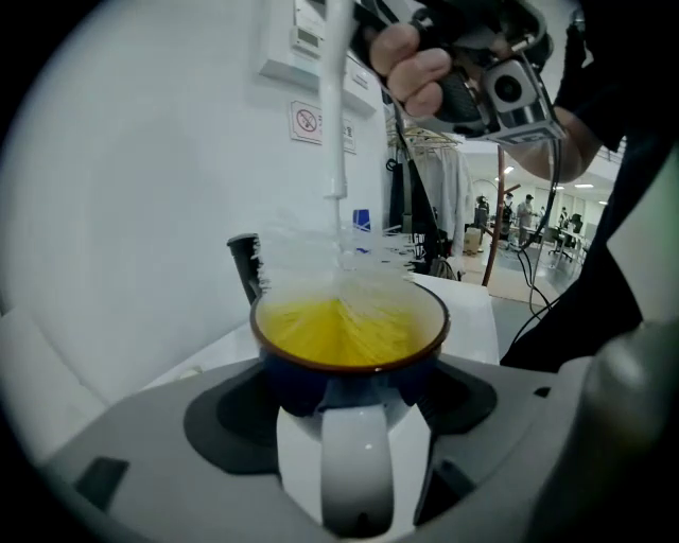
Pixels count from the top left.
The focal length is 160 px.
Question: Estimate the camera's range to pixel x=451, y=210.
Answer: It's roughly 938 mm from the lens.

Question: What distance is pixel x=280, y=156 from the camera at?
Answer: Looks like 293 mm.

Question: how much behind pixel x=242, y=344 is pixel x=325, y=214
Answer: Around 191 mm deeper.

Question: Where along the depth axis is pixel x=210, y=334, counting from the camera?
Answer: Maybe 249 mm.

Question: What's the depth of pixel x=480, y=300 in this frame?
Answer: About 288 mm.

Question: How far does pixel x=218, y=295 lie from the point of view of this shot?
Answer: That's 257 mm.

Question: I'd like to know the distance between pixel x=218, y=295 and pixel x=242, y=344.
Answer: approx 103 mm

